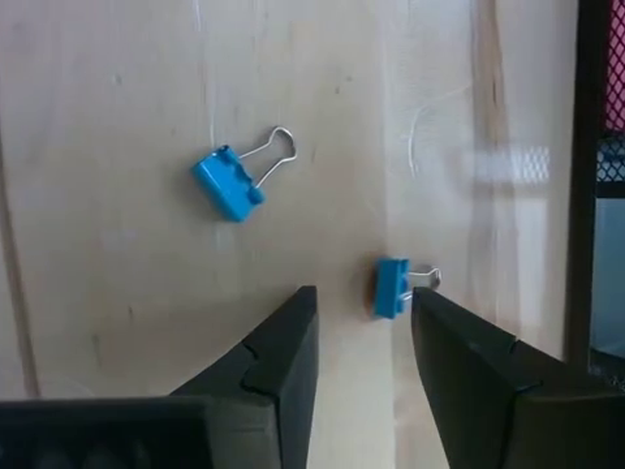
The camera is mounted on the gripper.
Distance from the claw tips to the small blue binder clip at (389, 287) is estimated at 0.7cm.
